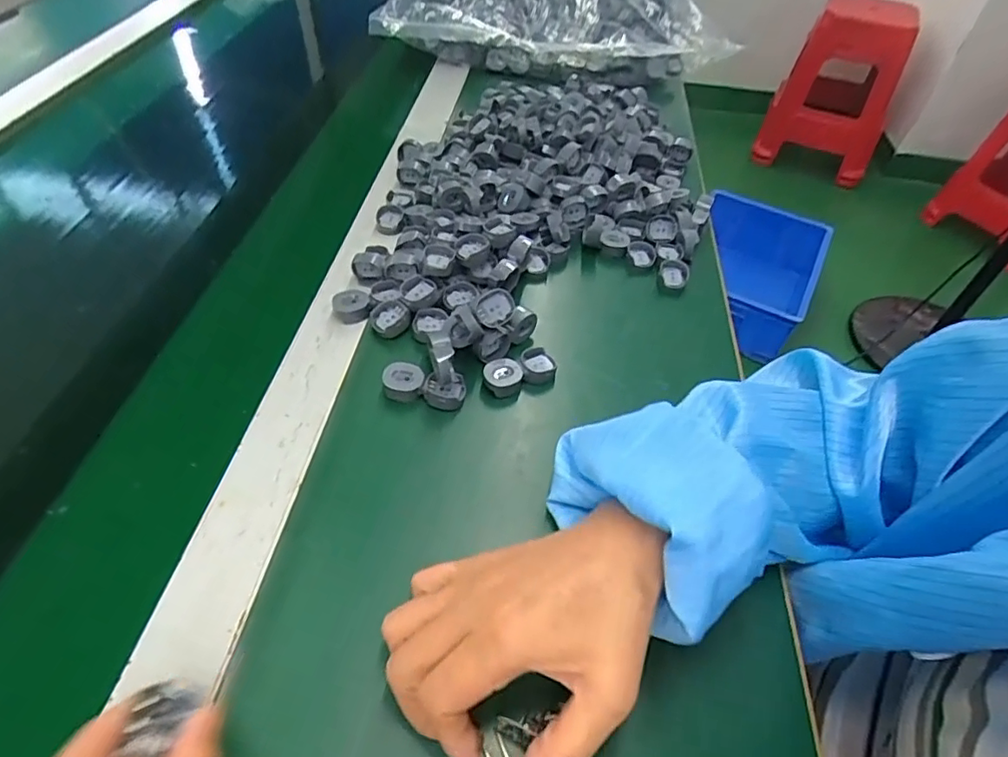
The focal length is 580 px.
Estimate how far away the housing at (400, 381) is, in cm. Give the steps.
Edge pixels: (381, 379), (425, 379)
Physical size ≈ 3.1 cm
Apparent size = 425 - 381 = 44 px
Distance from the camera = focal length × physical size / apparent size = 580 × 3.1 / 44 = 40.9 cm
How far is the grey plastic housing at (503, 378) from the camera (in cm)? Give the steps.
Edge pixels: (502, 358), (502, 399)
Physical size ≈ 3.0 cm
Apparent size = 399 - 358 = 41 px
Distance from the camera = focal length × physical size / apparent size = 580 × 3.0 / 41 = 42.4 cm
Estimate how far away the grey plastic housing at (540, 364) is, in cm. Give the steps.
Edge pixels: (538, 347), (538, 386)
Physical size ≈ 3.0 cm
Apparent size = 386 - 347 = 39 px
Distance from the camera = focal length × physical size / apparent size = 580 × 3.0 / 39 = 44.6 cm
